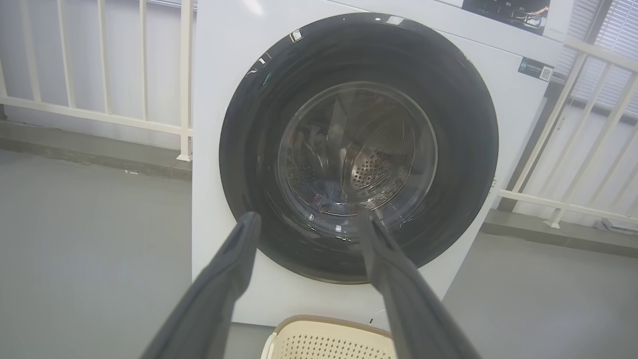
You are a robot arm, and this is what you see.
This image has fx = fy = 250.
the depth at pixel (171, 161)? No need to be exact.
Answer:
1.06 meters.
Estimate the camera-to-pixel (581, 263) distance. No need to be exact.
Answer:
1.03 meters.
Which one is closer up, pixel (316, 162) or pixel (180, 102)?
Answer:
Pixel (316, 162).
